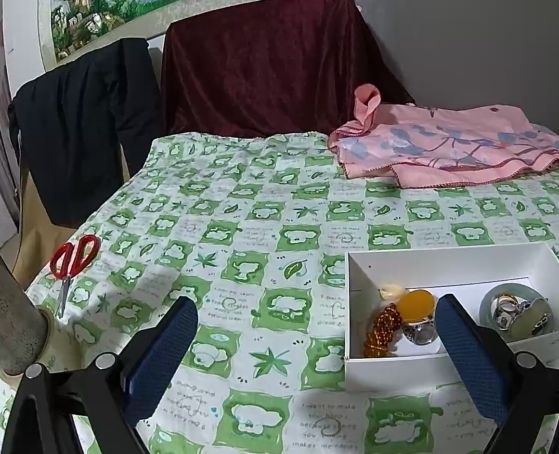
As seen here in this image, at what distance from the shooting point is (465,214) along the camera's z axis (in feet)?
0.978

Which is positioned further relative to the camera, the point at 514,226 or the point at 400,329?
the point at 514,226

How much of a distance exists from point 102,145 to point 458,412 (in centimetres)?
89.0

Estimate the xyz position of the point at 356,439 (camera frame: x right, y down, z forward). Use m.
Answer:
(0.042, 0.132, 0.144)

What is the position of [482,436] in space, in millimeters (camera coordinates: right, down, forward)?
(121, 136, 118)

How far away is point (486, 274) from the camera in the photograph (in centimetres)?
20.8

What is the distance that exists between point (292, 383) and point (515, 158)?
442 millimetres

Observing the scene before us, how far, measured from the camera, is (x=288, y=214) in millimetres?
350

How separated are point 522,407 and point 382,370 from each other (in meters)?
0.115

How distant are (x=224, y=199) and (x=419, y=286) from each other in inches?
11.03

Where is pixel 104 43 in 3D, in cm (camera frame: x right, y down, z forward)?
(-60.9, -59.1, 71.8)

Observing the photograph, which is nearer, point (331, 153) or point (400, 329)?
point (400, 329)

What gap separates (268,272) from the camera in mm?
279

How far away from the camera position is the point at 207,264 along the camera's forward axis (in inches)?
11.83

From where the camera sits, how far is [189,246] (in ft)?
1.087

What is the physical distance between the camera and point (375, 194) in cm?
35.7

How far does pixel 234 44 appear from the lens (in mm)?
509

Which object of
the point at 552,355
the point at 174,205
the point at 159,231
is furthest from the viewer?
the point at 174,205

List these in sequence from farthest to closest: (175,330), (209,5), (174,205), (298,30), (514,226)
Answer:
(209,5), (298,30), (174,205), (514,226), (175,330)

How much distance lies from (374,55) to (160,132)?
21.32 inches

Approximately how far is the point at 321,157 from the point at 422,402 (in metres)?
0.378

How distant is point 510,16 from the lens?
439 millimetres

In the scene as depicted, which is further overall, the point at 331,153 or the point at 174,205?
the point at 331,153
